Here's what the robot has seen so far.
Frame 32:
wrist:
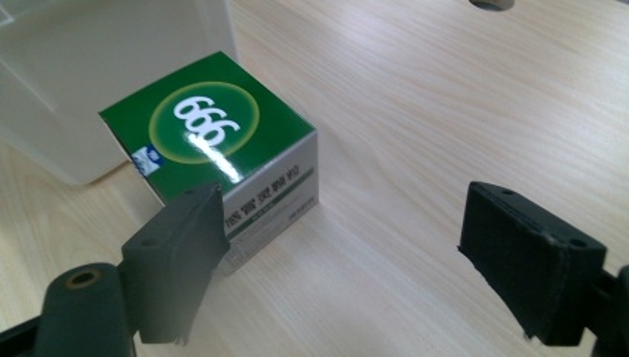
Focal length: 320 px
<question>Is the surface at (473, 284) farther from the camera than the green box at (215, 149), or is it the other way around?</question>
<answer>surface at (473, 284)</answer>
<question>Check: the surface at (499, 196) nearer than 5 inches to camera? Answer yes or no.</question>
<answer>Yes</answer>
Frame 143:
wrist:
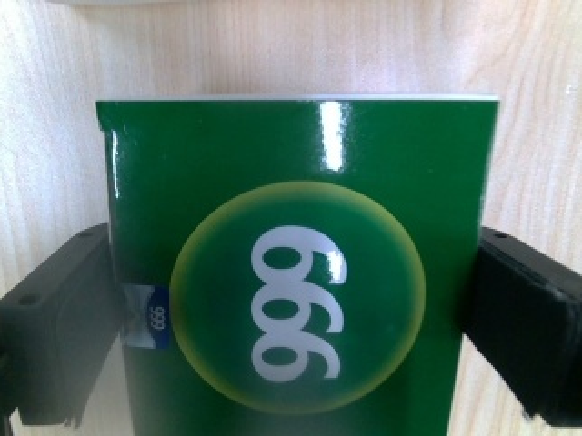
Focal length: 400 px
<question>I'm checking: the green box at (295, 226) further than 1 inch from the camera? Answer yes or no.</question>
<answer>Yes</answer>
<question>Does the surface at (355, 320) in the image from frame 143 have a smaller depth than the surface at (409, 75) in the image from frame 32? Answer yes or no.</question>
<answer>Yes</answer>
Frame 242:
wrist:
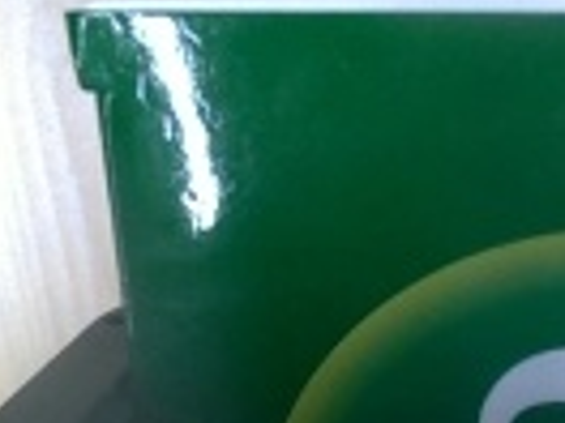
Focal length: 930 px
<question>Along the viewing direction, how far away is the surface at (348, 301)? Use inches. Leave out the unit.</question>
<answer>2.9</answer>
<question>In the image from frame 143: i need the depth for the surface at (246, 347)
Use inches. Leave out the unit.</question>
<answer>3.1</answer>
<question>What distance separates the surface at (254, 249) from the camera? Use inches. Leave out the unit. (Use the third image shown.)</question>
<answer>3.0</answer>
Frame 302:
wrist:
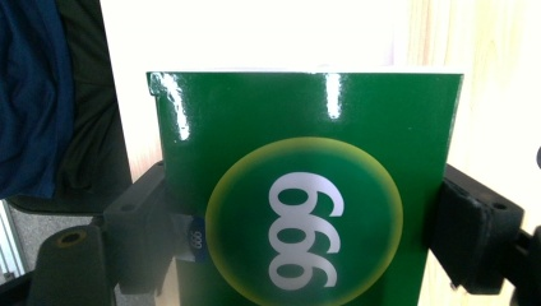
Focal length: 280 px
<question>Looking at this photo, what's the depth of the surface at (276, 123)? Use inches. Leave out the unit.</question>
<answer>2.8</answer>
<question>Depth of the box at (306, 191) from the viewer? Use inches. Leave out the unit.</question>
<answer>2.9</answer>
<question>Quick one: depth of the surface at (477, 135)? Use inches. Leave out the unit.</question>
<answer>12.8</answer>
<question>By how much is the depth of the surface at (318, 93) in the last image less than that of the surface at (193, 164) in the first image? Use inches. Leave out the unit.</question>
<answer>3.0</answer>
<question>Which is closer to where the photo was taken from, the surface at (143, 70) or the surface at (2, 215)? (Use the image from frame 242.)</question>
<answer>surface at (143, 70)</answer>
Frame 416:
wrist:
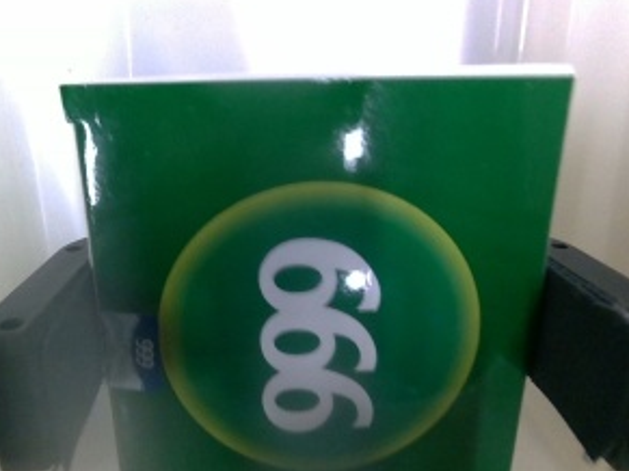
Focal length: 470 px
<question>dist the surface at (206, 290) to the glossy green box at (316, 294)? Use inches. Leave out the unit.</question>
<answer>0.7</answer>
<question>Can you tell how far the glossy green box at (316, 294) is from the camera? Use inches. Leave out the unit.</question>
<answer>2.9</answer>
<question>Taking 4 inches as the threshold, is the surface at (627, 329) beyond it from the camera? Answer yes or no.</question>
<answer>No</answer>
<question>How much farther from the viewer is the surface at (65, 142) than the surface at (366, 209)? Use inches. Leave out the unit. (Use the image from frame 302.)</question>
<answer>11.3</answer>
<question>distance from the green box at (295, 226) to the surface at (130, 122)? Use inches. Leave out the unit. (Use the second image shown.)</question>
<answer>1.4</answer>
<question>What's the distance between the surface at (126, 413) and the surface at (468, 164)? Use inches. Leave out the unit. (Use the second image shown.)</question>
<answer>7.1</answer>
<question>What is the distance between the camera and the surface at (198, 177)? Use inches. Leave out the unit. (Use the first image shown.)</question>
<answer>5.6</answer>
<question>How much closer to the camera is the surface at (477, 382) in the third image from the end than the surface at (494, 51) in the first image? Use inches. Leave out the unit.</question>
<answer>8.8</answer>
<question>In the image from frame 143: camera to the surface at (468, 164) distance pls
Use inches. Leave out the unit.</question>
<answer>2.9</answer>
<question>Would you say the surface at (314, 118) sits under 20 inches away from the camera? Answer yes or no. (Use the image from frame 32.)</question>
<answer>Yes</answer>
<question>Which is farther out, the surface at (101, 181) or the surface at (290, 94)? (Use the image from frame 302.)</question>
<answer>surface at (101, 181)</answer>
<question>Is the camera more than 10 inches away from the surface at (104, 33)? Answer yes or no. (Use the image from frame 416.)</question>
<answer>No</answer>
